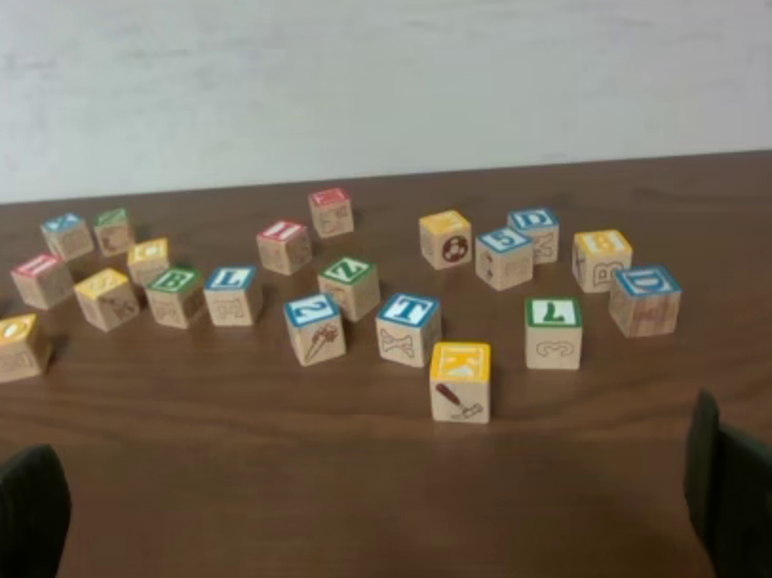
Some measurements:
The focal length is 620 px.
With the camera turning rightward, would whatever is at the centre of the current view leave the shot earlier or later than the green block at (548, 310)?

earlier

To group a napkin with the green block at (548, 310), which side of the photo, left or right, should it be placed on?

right

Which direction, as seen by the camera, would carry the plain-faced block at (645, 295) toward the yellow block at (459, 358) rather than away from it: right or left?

left

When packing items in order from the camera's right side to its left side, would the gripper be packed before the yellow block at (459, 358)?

no

